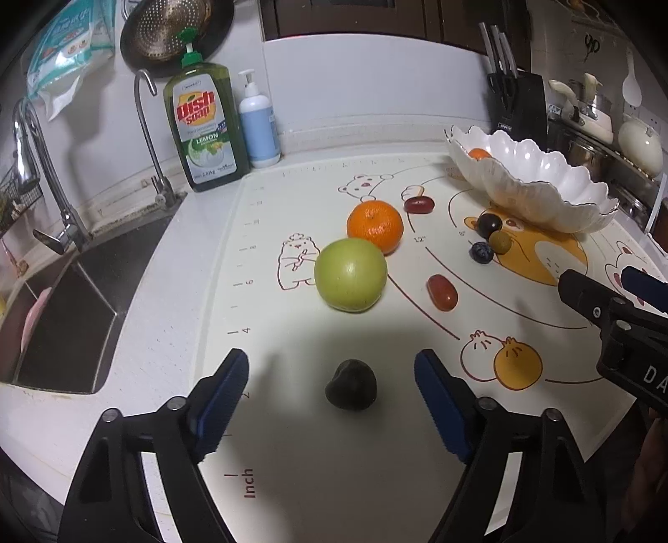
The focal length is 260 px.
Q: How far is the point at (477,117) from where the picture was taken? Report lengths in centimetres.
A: 46.8cm
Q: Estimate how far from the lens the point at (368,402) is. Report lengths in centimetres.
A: 12.3cm
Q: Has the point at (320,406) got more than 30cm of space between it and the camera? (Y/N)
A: N
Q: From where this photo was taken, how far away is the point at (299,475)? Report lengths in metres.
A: 0.106m
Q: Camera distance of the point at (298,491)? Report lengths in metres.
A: 0.100m
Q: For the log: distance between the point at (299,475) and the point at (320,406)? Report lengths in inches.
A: 1.7in
